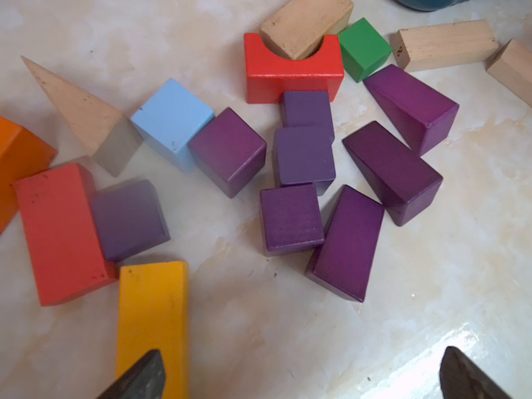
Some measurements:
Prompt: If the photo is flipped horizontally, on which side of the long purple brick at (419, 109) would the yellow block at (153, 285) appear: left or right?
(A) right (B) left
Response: A

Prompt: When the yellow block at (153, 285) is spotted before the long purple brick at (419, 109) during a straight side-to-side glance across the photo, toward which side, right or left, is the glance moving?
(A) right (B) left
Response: A

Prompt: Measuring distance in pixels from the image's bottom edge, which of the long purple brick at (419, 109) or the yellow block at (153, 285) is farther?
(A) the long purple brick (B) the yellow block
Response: A

